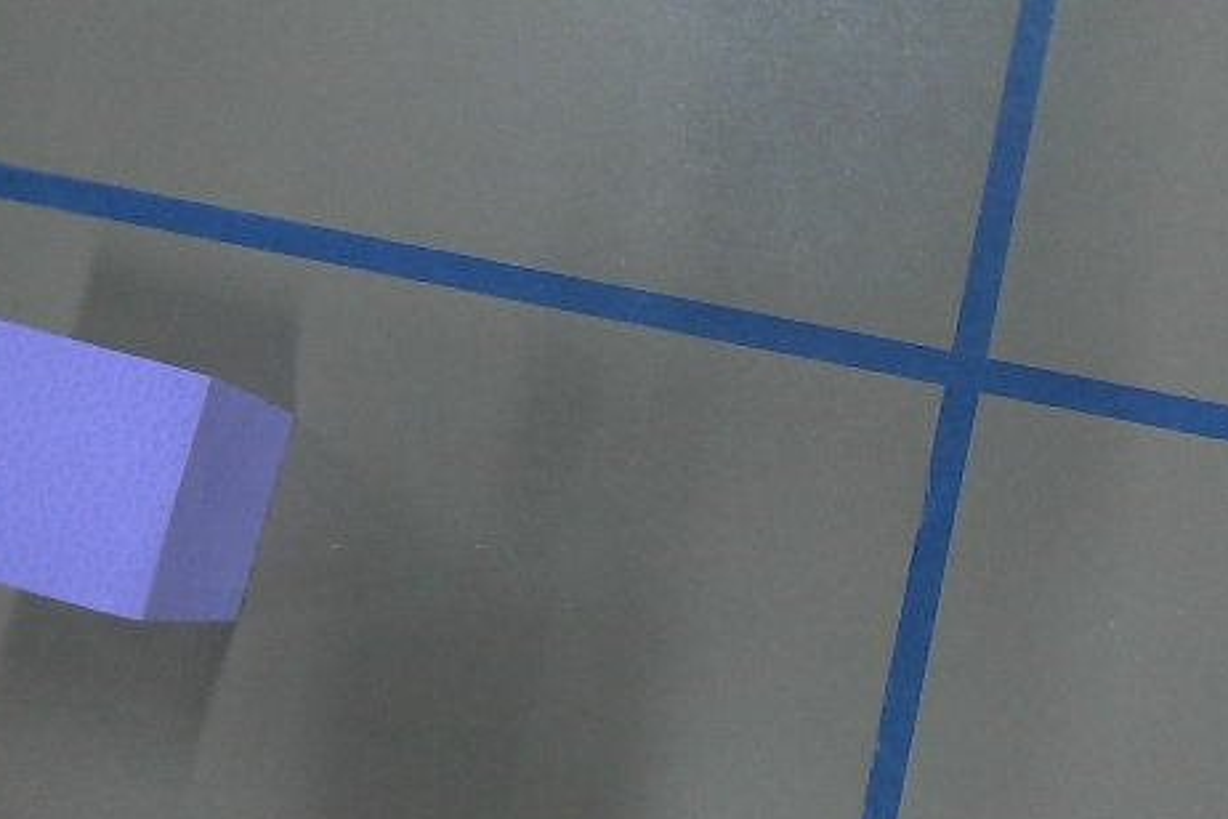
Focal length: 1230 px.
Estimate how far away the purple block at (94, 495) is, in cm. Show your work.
Physical size ≈ 5.9 cm
Edge pixels: (65, 601), (133, 358)
Apparent size = sqrt((133 - 65)^2 + (601 - 358)^2) = 252 px
Distance from the camera = focal length * physical size / apparent size = 1230 * 5.9 / 252 = 28.8 cm
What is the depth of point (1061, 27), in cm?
35.5
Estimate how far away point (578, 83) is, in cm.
35.5
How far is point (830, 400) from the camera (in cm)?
34.9
